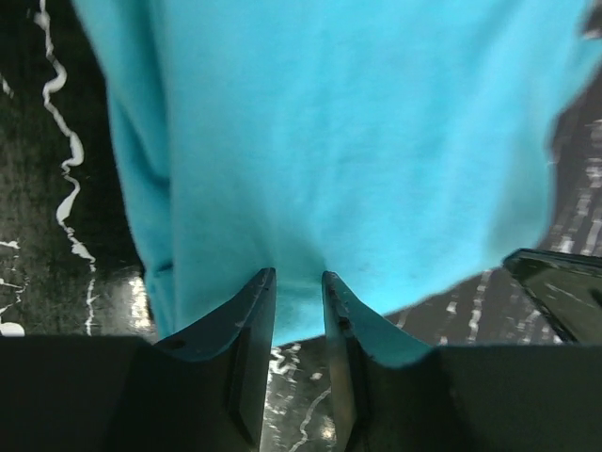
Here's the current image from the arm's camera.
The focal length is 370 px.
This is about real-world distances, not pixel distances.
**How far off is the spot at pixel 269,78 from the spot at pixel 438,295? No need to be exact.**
approximately 0.21 m

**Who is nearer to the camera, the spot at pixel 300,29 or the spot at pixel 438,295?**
the spot at pixel 300,29

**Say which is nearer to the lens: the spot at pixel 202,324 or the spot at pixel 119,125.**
the spot at pixel 202,324

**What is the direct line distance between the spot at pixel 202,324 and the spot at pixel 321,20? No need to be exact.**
approximately 0.11 m

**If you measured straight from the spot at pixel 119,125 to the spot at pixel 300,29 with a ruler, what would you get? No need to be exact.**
approximately 0.07 m

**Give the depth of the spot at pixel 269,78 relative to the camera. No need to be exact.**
approximately 0.12 m

